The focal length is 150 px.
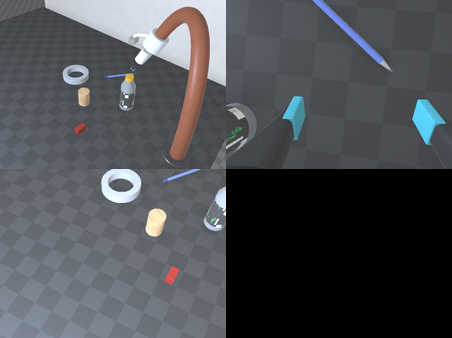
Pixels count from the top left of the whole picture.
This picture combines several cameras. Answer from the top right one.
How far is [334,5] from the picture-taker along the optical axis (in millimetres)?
176

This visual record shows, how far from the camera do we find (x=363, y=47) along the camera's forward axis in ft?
0.564

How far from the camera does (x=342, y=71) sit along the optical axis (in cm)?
18.3

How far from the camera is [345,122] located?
19.0 cm

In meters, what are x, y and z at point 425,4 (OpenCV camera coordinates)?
(0.098, -0.092, 0.168)

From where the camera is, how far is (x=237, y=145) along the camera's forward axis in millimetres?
171

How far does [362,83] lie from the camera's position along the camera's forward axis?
183mm

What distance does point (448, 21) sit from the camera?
16.8 cm

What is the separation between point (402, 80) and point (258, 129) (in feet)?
0.619

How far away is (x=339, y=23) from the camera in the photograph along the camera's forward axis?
0.171 metres

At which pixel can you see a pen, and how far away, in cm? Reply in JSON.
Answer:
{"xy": [346, 27], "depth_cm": 17.0}

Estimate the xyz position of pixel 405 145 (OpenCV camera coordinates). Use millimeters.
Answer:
(78, 71, 187)
